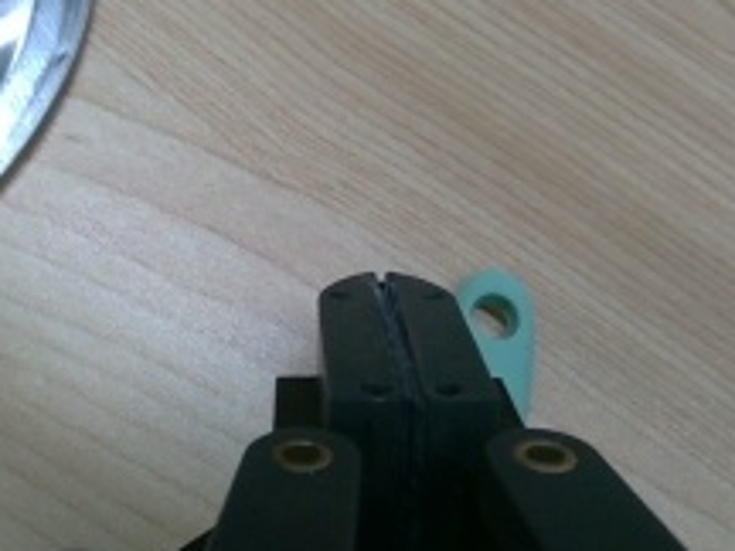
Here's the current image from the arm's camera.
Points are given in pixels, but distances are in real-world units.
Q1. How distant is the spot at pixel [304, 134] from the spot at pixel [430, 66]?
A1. My estimate is 2.9 cm.

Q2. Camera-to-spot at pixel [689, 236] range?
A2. The camera is 13.9 cm from the spot at pixel [689, 236].

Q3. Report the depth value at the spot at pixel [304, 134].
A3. Looks like 13.5 cm.

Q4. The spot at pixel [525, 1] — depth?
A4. Estimated at 15.1 cm.

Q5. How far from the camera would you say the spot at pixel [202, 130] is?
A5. 13.3 cm.

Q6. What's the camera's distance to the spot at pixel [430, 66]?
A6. Estimated at 14.3 cm.

